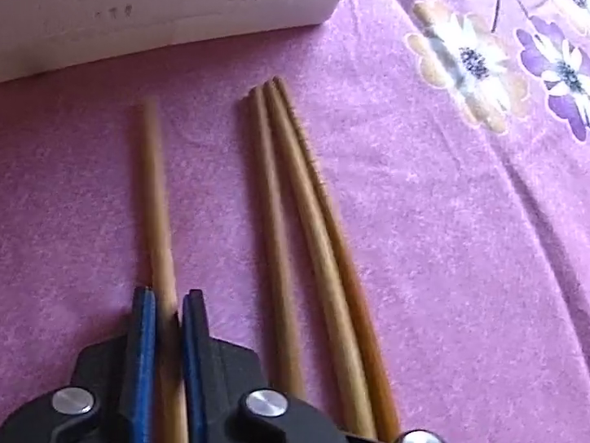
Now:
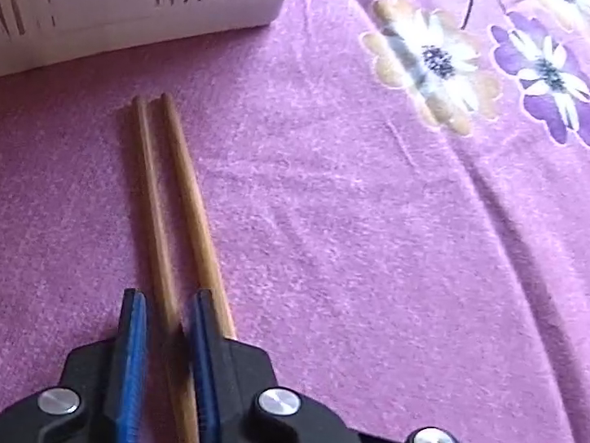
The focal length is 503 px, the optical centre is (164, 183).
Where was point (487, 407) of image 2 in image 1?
[529, 386]
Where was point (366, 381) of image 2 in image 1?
[428, 364]
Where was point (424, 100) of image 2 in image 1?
[465, 100]
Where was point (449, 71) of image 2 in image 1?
[483, 72]
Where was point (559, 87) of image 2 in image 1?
[577, 88]
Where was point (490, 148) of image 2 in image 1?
[522, 145]
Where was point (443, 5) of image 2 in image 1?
[474, 9]
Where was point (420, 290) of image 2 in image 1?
[470, 278]
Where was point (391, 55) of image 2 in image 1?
[433, 56]
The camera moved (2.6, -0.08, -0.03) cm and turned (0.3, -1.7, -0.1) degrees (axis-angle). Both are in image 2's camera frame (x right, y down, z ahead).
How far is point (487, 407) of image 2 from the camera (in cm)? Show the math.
Same point in image 1: (529, 386)
Lens distortion: too large to triangulate
Depth ≈ 12.5 cm
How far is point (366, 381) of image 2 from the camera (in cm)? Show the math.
Same point in image 1: (428, 364)
Lens distortion: too large to triangulate
Depth ≈ 12.8 cm
